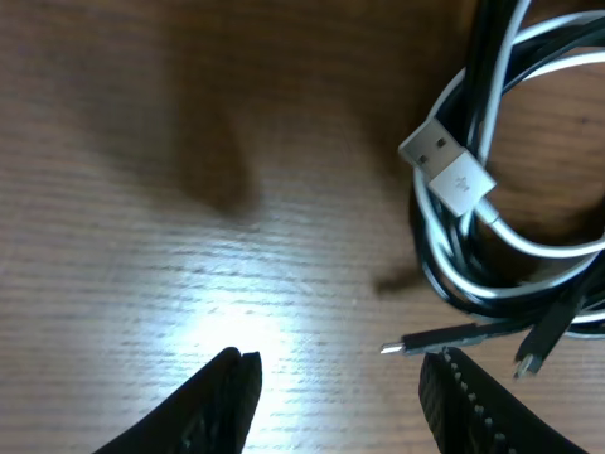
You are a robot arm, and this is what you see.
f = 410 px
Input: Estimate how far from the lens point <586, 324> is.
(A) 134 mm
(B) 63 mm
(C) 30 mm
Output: A
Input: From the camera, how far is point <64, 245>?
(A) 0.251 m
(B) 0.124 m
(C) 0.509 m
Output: B
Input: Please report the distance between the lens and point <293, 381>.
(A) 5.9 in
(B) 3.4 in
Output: A
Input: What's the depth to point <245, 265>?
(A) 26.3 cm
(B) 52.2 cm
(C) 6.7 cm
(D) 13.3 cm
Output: D
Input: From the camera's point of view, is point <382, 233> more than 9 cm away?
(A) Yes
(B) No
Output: A
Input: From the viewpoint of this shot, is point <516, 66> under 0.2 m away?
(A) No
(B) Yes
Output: B
